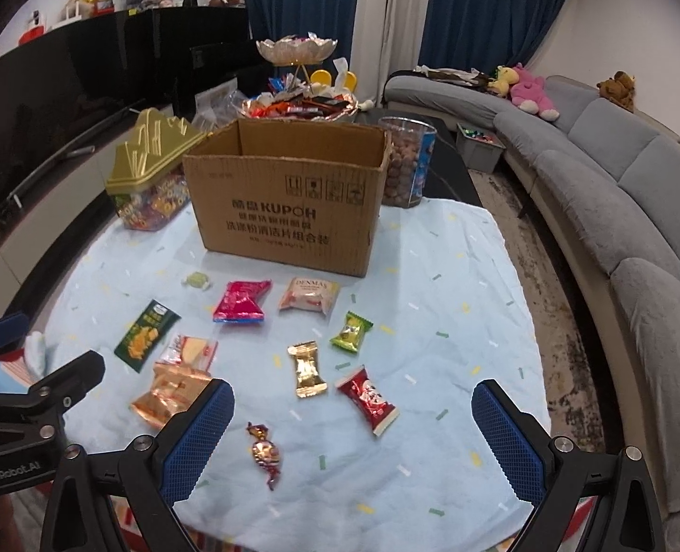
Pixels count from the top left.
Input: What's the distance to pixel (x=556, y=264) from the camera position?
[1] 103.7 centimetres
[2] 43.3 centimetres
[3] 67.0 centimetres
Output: [1] 103.7 centimetres
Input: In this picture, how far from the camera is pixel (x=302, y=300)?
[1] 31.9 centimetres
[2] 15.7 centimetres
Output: [1] 31.9 centimetres
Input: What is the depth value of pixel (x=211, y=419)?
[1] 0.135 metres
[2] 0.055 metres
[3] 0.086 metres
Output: [3] 0.086 metres
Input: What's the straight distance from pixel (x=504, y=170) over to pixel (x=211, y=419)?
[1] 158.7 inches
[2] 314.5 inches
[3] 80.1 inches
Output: [3] 80.1 inches
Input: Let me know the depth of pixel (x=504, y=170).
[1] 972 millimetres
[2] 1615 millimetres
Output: [2] 1615 millimetres
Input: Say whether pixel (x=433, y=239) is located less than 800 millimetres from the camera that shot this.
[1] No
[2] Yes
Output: [2] Yes
